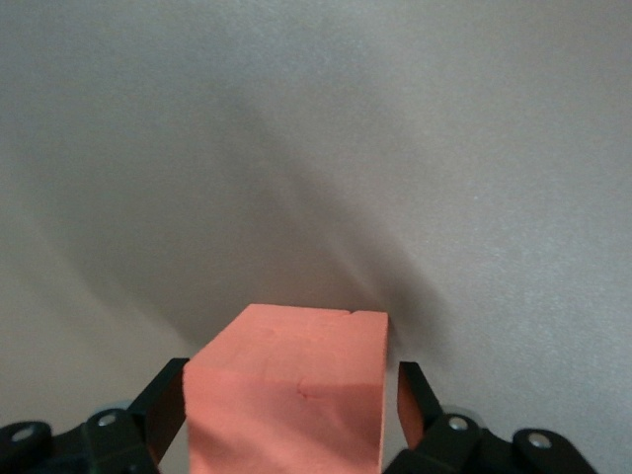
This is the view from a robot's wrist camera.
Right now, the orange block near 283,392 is 5.9 cm from the gripper tips.
